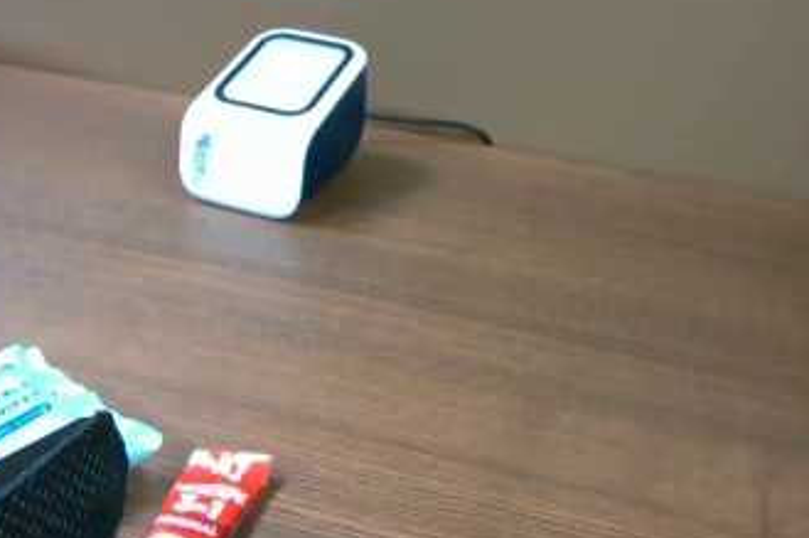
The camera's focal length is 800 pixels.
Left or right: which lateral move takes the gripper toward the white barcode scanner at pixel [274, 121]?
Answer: left
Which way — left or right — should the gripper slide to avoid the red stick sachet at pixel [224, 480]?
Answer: right
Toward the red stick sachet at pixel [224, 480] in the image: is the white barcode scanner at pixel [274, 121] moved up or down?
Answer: down
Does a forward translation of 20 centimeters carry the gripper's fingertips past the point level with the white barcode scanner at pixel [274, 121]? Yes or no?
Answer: no
